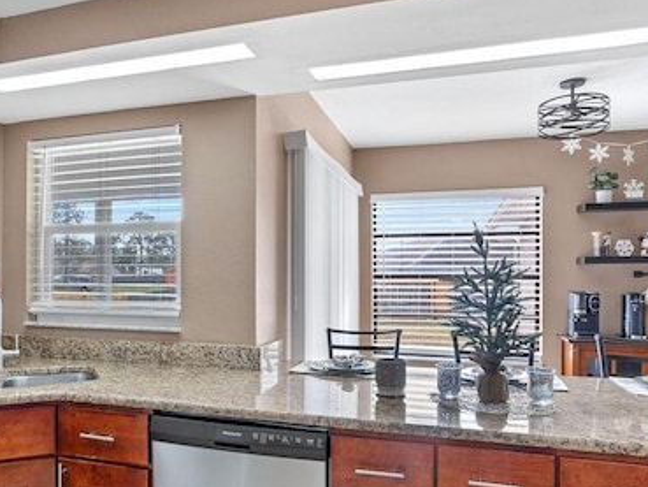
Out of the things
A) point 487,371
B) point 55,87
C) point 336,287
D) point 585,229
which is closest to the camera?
point 487,371

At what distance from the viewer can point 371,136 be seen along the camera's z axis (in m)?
4.86

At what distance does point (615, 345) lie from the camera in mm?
4370

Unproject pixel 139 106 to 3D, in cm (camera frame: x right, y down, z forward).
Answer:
(-98, -72, 301)

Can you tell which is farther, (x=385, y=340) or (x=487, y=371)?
(x=385, y=340)

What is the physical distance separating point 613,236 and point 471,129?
1464 millimetres

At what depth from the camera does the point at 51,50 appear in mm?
2332

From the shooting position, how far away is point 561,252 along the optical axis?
496 centimetres

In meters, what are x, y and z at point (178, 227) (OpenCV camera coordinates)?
(-0.77, -0.08, 2.96)

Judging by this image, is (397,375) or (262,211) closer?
(397,375)

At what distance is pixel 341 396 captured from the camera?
2.18 meters

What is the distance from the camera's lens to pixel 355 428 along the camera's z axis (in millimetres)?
1833

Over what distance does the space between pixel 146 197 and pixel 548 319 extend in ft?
11.6

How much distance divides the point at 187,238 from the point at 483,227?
301cm

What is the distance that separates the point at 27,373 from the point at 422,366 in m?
2.05

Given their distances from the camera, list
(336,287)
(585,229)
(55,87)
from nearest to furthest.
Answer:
(55,87) < (336,287) < (585,229)

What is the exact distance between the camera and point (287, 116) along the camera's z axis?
3320 mm

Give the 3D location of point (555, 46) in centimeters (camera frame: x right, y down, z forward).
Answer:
(90, -76, 239)

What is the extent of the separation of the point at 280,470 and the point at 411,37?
167 centimetres

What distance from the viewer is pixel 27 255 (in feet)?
10.4

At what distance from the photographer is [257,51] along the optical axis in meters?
2.35

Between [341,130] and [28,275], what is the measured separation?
2602 mm

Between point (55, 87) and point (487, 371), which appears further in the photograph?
point (55, 87)
